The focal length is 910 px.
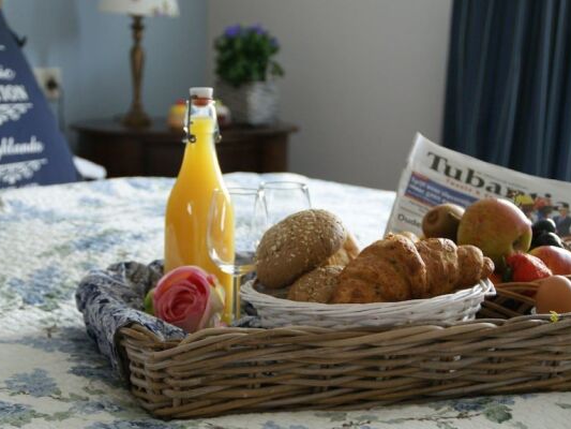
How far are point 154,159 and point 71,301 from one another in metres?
1.76

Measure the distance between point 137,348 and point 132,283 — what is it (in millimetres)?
288

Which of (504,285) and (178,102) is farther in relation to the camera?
(178,102)

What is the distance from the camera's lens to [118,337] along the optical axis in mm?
881

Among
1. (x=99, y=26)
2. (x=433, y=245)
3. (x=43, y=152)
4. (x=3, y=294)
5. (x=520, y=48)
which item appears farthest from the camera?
(x=99, y=26)

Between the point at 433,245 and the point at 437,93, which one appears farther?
the point at 437,93

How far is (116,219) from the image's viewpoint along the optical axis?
1698mm

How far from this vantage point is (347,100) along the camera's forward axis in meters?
3.44

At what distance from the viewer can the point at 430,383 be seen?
848 millimetres

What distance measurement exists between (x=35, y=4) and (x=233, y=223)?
7.19ft

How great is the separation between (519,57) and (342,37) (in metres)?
0.83

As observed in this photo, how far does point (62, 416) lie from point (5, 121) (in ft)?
4.47

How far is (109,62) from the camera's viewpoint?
3342mm

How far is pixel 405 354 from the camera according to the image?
0.81 metres

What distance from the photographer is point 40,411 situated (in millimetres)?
832

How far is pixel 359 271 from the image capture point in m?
0.86

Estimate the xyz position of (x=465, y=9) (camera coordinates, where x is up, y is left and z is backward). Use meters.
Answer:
(0.66, -0.58, -2.92)

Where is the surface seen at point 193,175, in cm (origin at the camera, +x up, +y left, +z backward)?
(5, 12, -114)

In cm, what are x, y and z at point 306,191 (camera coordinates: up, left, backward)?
(3, -3, -109)

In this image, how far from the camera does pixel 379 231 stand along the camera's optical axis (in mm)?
1642

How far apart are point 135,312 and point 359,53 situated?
2588 mm

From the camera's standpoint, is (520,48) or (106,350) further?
(520,48)

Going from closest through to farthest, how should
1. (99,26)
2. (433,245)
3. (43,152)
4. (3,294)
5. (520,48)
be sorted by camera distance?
(433,245) < (3,294) < (43,152) < (520,48) < (99,26)
